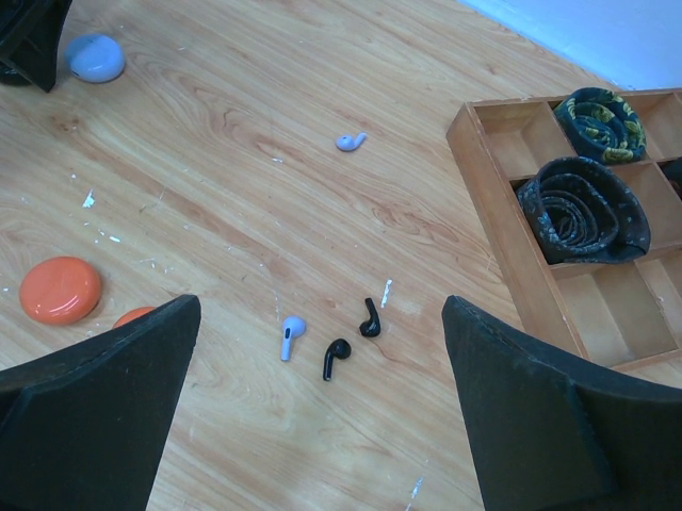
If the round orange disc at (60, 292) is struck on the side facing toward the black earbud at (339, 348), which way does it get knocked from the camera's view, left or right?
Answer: left
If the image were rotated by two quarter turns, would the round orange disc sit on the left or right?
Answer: right
